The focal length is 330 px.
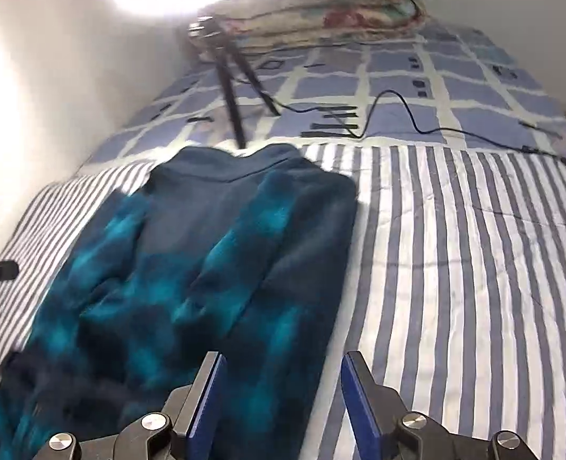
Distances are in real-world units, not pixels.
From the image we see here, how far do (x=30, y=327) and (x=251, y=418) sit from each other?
0.346 metres

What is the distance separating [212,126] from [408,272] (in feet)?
1.452

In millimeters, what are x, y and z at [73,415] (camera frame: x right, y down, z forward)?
(-161, 134, 176)

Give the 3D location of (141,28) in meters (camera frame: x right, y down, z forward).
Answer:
(-0.414, -0.613, 0.760)

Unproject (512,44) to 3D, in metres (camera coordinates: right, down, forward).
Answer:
(1.085, -0.947, 1.075)

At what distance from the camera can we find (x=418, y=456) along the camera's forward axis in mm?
57

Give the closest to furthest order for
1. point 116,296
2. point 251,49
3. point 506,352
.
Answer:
point 506,352 < point 116,296 < point 251,49

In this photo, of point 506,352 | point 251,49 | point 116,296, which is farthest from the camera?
point 251,49

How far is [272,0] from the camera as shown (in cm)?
77.1

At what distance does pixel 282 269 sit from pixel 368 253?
88 millimetres

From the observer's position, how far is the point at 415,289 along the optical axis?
9.40 inches

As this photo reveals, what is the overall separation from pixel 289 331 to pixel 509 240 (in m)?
0.222

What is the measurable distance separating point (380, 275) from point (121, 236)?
10.51 inches

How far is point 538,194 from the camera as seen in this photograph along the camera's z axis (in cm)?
28.1

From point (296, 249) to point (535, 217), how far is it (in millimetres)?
254

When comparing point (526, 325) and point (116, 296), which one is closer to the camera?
point (526, 325)

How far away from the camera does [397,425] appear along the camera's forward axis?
0.228 feet

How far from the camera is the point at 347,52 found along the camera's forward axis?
75.0cm

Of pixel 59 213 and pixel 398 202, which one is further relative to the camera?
pixel 59 213

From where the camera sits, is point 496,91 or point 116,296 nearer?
point 116,296

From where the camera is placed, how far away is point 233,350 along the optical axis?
0.632 feet

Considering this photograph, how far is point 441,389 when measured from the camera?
0.588 ft

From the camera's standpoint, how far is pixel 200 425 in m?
0.074
